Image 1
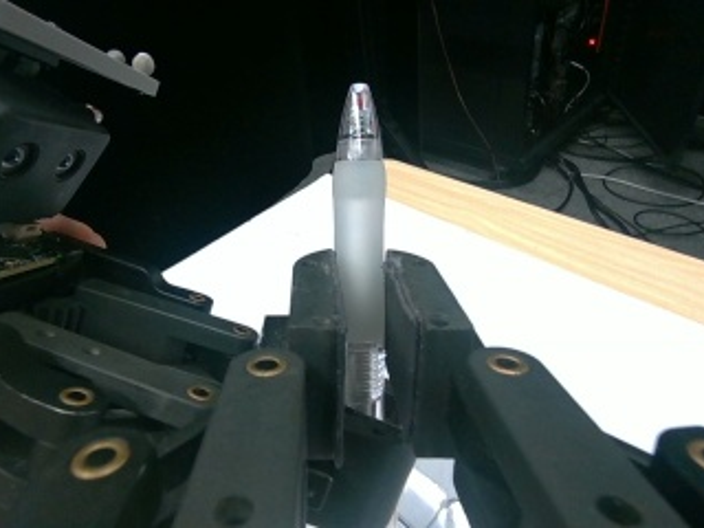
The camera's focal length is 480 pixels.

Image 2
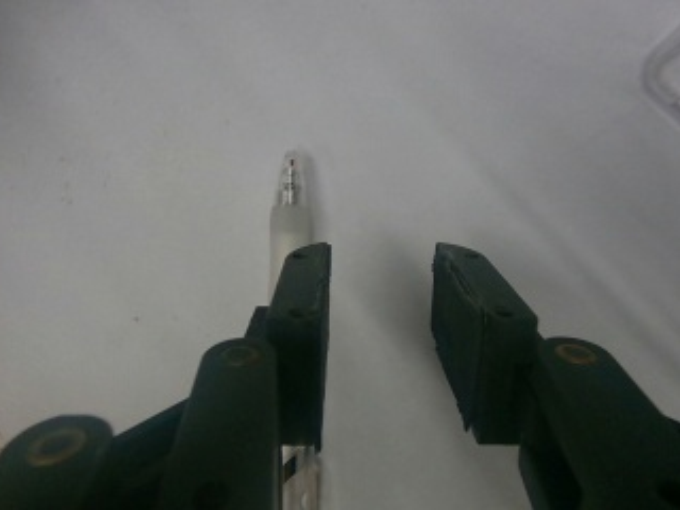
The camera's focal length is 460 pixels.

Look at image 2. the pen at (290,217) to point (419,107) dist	4.9cm
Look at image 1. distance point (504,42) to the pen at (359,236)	149.6cm
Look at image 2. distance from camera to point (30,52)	16.5cm
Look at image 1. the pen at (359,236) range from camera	12.9cm
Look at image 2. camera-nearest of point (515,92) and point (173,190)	point (515,92)
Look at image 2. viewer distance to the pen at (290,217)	13.7cm
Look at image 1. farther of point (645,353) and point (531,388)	point (645,353)
